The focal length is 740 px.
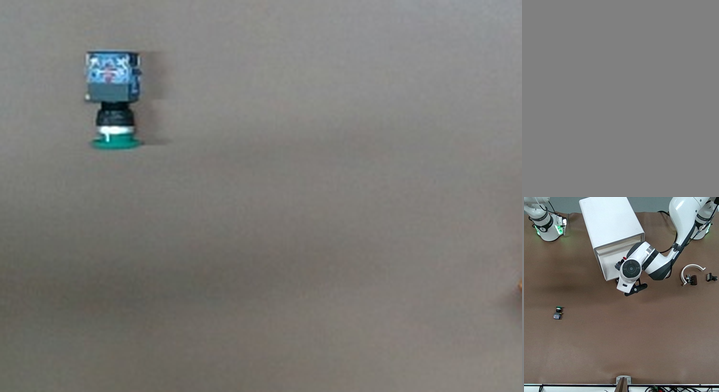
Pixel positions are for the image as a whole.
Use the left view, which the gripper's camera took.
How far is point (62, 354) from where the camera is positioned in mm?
717

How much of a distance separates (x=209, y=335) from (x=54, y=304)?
0.141m

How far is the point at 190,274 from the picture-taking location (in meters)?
0.679

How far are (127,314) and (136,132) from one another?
0.544ft

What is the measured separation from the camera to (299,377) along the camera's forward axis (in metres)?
0.685

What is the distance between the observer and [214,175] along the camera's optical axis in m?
0.653

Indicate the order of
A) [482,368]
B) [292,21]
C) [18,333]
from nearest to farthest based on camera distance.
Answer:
[292,21], [482,368], [18,333]

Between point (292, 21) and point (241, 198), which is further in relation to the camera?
point (241, 198)

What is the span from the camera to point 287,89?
0.625 m

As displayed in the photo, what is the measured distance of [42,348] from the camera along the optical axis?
71.9 centimetres

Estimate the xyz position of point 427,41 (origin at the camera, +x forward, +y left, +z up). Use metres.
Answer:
(0.595, -0.137, 0.128)

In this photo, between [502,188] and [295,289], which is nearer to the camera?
[502,188]

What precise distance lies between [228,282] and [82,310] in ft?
0.443

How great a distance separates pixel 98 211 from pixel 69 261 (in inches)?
2.13

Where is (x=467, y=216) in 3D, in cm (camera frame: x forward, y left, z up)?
(62.3, -17.8, -1.8)

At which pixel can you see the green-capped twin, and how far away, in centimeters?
(113, 96), 62.3 centimeters

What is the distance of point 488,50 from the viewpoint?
588mm

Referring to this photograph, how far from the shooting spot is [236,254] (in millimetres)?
667
